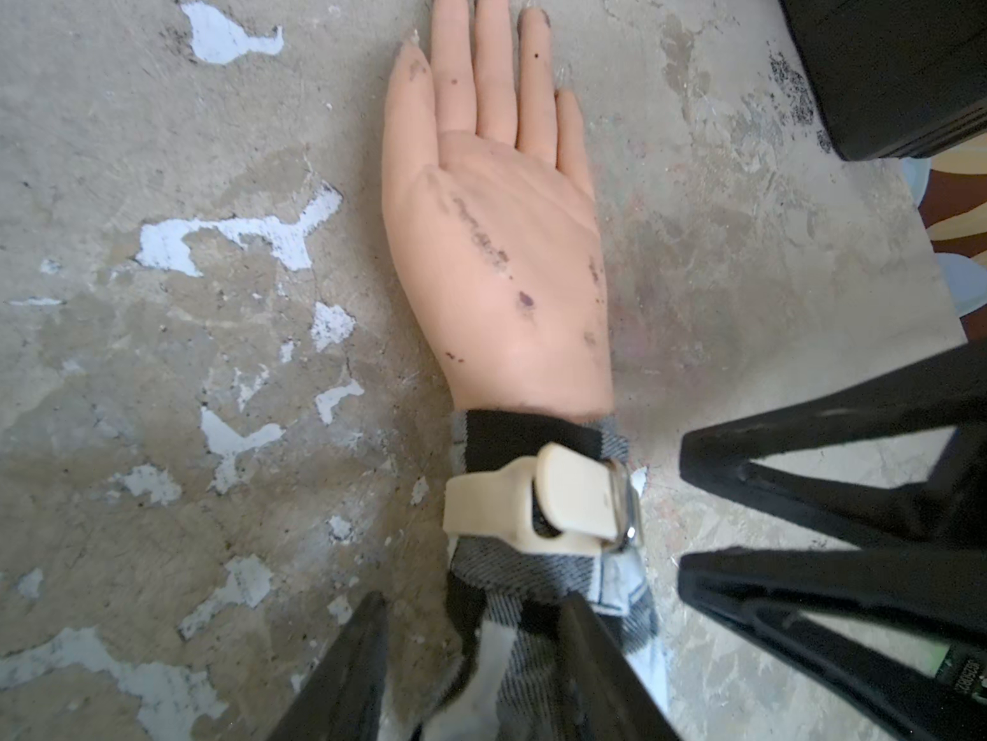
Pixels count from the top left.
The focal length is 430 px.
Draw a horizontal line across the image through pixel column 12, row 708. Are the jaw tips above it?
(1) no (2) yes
2
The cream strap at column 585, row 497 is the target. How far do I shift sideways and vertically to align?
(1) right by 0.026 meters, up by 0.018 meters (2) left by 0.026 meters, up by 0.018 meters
1
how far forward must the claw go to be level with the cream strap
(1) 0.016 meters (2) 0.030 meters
1
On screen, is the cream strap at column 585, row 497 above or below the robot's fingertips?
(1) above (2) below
1
